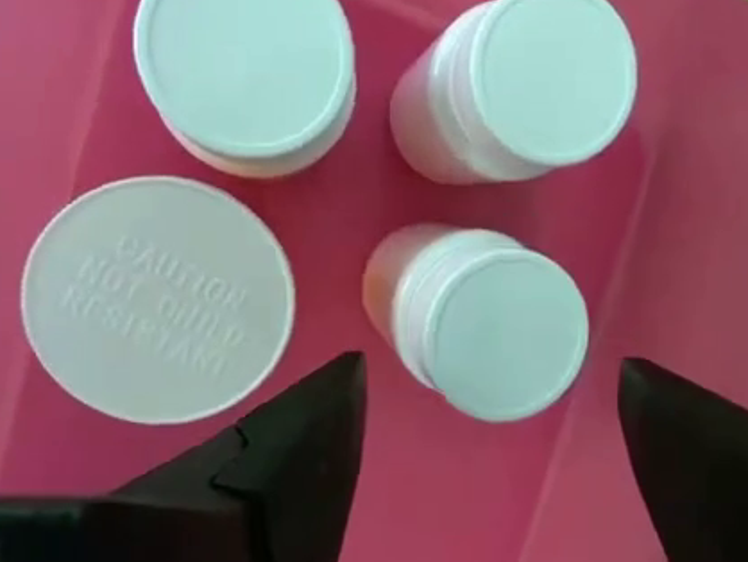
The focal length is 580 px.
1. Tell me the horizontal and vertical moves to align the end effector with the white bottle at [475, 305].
Correction is 5mm left and 12mm up.
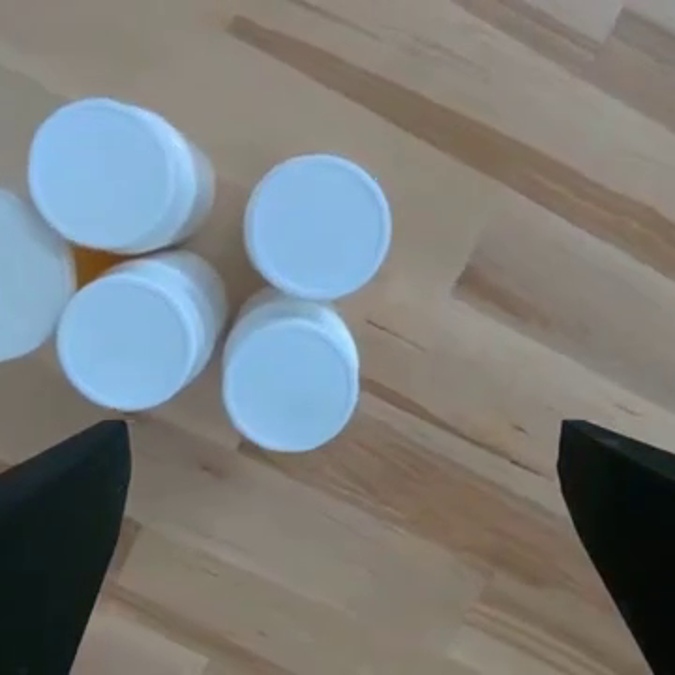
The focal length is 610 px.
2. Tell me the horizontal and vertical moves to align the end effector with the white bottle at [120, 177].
Correction is 53mm left and 40mm up.
